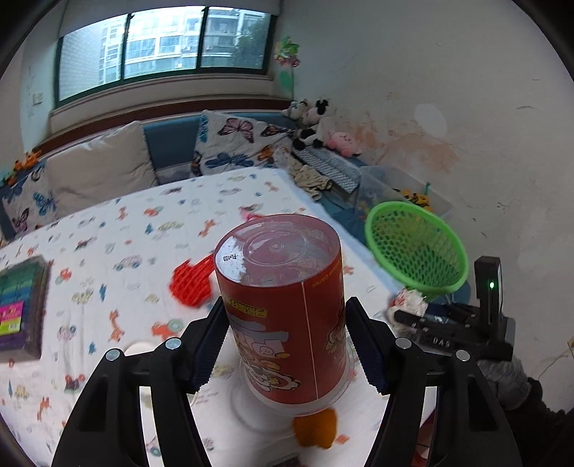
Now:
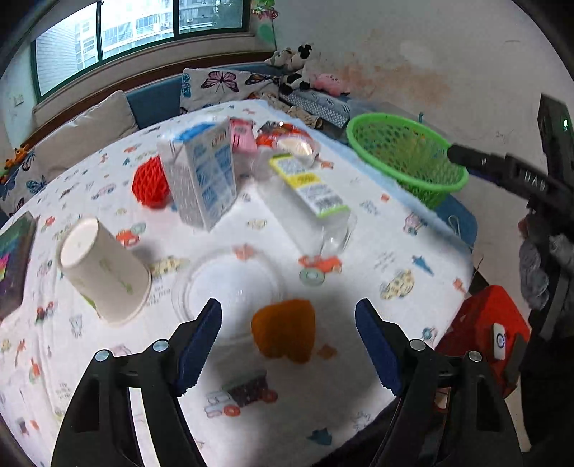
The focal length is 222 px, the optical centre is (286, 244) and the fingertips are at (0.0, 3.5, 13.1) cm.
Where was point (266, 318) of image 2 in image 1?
[302, 423]
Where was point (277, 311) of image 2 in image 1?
[313, 420]
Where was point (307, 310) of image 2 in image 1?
[333, 418]
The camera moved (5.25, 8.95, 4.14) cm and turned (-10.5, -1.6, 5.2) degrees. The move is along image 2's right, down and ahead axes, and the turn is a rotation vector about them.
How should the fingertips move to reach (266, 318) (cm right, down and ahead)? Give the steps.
In image 1: (302, 423)
Lens distortion: too large to triangulate
Estimated depth ≈ 15.0 cm
Right of the camera ≈ -1.4 cm
Down from the camera ≈ 5.2 cm
From the fingertips = (right, down, depth) - fingertips = (-1.4, 5.2, 15.0) - (0.0, 3.5, 13.1) = (-1.4, 1.7, 1.9) cm
Would the fingertips close on that exact spot? no
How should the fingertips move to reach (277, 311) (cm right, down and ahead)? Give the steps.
In image 1: (313, 420)
Lens distortion: too large to triangulate
Estimated depth ≈ 15.3 cm
Right of the camera ≈ -0.6 cm
Down from the camera ≈ 4.8 cm
From the fingertips = (right, down, depth) - fingertips = (-0.6, 4.8, 15.3) - (0.0, 3.5, 13.1) = (-0.6, 1.3, 2.2) cm
Would the fingertips close on that exact spot? no
